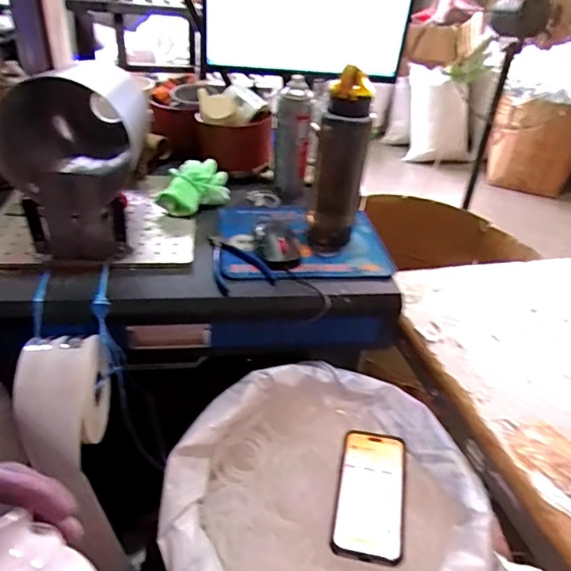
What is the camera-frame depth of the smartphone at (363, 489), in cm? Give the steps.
Edge pixels: (382, 434), (365, 561)
Physical size across the view ≈ 16.0 cm
Size in the image = √((382 − 365)² + (561 − 434)²) = 128 px
Focal length ≈ 470 px
Distance = focal length × physical size / size in the image = 470 × 16.0 / 128 = 58.8 cm
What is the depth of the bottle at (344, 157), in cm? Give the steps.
Edge pixels: (355, 65), (323, 252)
Physical size across the view ≈ 27.5 cm
Size in the image = √((355 − 323)² + (252 − 65)²) = 190 px
Distance = focal length × physical size / size in the image = 470 × 27.5 / 190 = 68.0 cm
